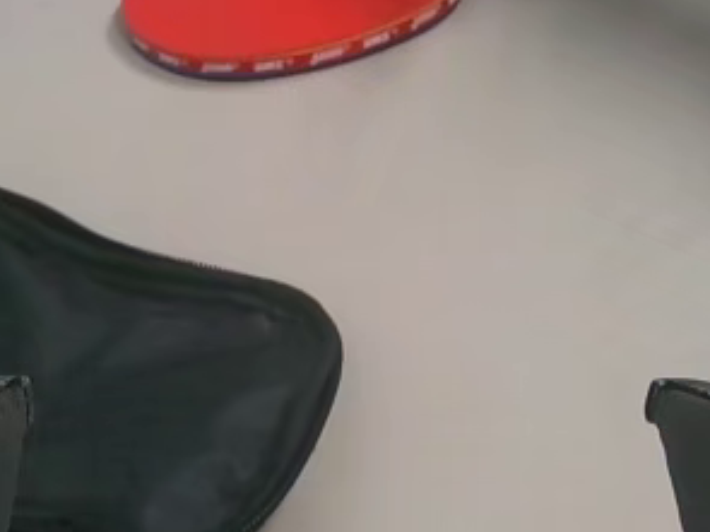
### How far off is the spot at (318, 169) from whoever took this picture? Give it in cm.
approximately 36.7 cm

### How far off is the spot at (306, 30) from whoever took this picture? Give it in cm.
approximately 42.1 cm

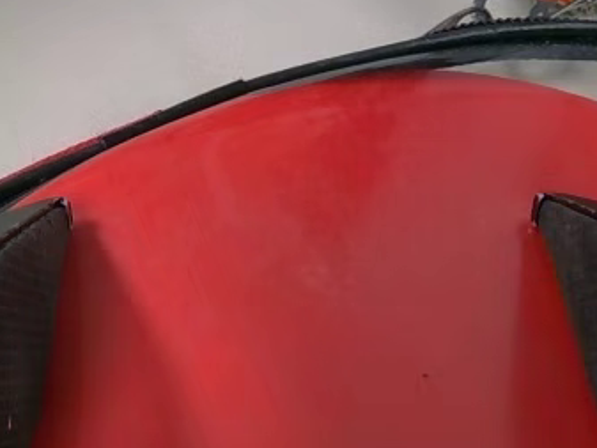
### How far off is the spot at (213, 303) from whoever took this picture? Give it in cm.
approximately 9.9 cm

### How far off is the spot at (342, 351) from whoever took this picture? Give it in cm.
approximately 9.6 cm

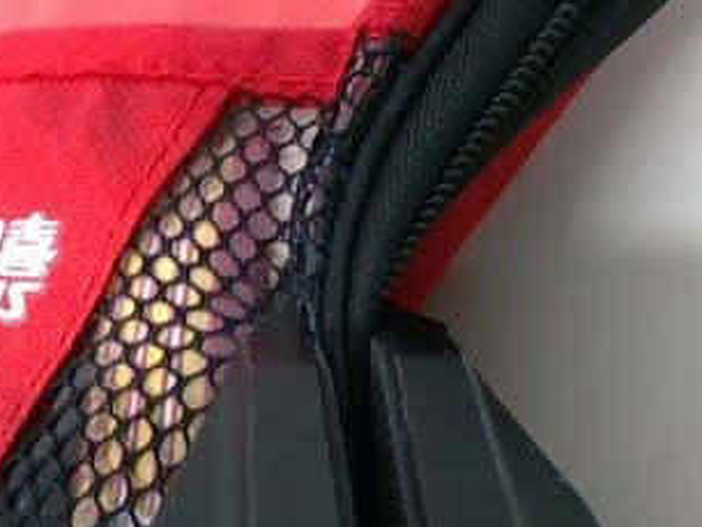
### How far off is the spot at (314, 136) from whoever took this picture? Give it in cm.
approximately 10.2 cm

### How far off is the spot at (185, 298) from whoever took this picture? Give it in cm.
approximately 10.3 cm

